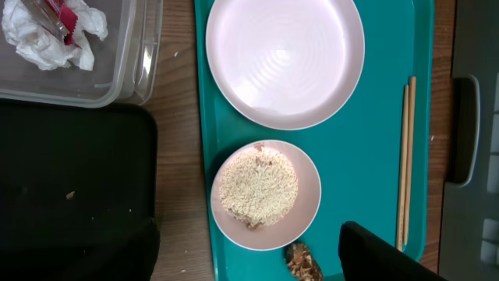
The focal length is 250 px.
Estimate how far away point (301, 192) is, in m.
0.303
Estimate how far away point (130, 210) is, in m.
0.279
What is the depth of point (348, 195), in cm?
34.3
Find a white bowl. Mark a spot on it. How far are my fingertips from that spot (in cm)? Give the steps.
Where the fingertips would meet: at (247, 231), depth ≈ 9.5 cm
White bowl: at (267, 238), depth ≈ 28.8 cm
Forward = object depth − fingertip depth = 28.8 − 9.5 = 19.3 cm
Right of the fingertips ≈ 2.1 cm
Down from the fingertips ≈ 7.7 cm
Straight-line distance = √(forward² + right² + down²) = √(19.3² + 2.1² + 7.7²) = 20.9 cm
